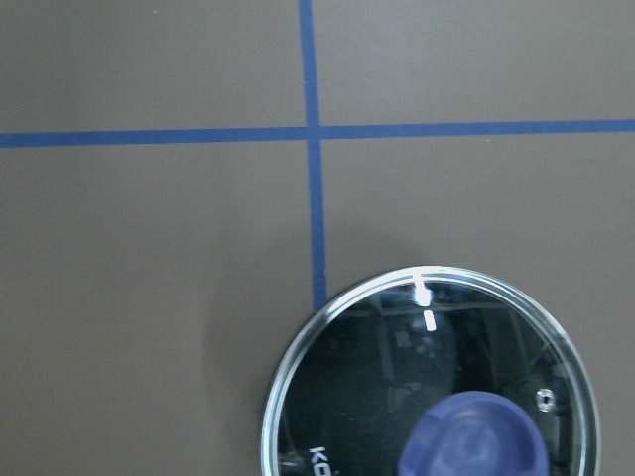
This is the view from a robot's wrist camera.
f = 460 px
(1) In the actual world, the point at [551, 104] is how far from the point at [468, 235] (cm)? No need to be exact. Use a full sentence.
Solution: The 3D distance between the point at [551, 104] and the point at [468, 235] comes to 13 centimetres.
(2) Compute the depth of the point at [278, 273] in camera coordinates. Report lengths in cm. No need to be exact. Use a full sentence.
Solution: In camera coordinates, the point at [278, 273] has a depth of 33 centimetres.
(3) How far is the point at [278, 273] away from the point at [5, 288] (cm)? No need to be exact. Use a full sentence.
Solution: The vector from the point at [278, 273] to the point at [5, 288] has a length of 18 centimetres.
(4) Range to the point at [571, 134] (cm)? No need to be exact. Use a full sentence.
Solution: The image puts the point at [571, 134] at a depth of 36 centimetres.
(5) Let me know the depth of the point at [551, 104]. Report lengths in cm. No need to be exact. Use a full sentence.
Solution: As far as I can tell, the point at [551, 104] is 36 centimetres from the camera.
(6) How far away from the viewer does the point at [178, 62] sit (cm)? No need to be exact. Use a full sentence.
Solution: From the lens, the point at [178, 62] is about 34 centimetres away.
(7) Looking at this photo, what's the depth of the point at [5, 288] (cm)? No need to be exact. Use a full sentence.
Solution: In camera coordinates, the point at [5, 288] has a depth of 31 centimetres.
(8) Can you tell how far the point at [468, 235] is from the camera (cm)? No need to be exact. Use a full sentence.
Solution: Along the camera's viewing axis, the point at [468, 235] is 34 centimetres out.
